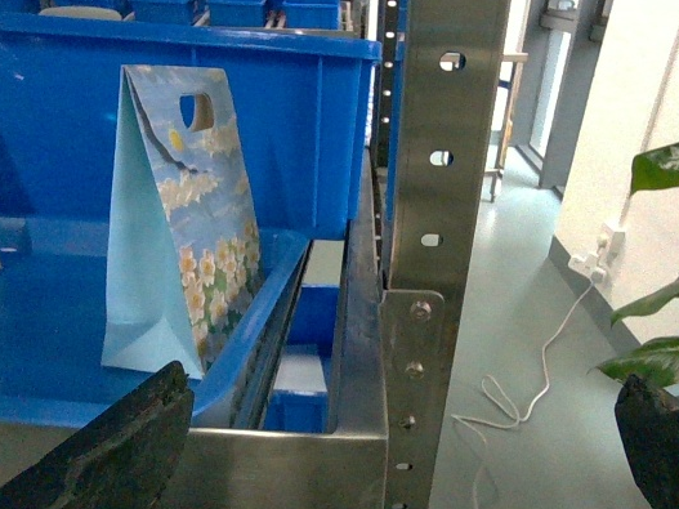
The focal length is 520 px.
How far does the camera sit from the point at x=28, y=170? Maybe 445 mm.
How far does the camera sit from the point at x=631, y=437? Maybe 92 mm.
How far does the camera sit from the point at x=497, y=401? Maybe 1387 mm.
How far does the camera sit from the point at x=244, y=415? Maybe 251 mm.
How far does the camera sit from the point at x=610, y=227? Maybe 1581 mm.
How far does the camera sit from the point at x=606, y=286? Maybe 1662 mm.
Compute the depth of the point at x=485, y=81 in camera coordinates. Estimated at 264 mm.
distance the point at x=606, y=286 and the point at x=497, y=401 It comes to 600 mm.
